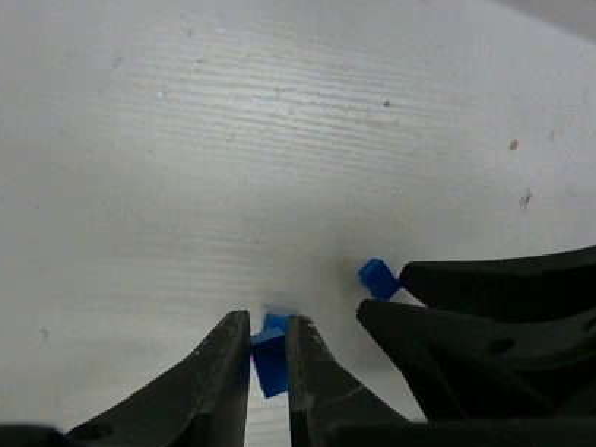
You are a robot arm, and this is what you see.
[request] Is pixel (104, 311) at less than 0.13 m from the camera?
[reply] nope
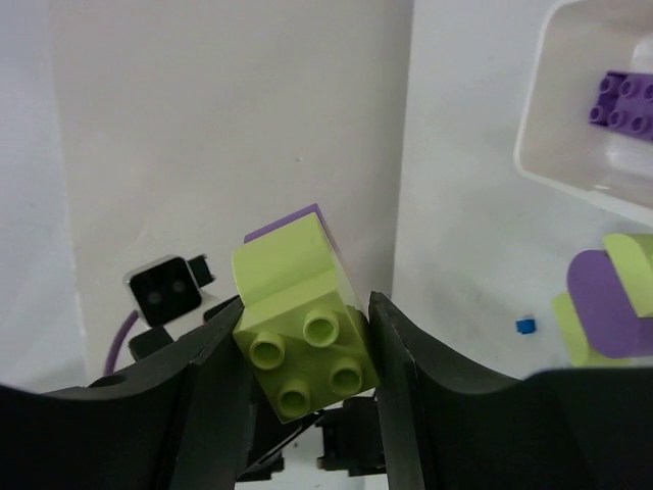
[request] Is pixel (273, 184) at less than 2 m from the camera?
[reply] yep
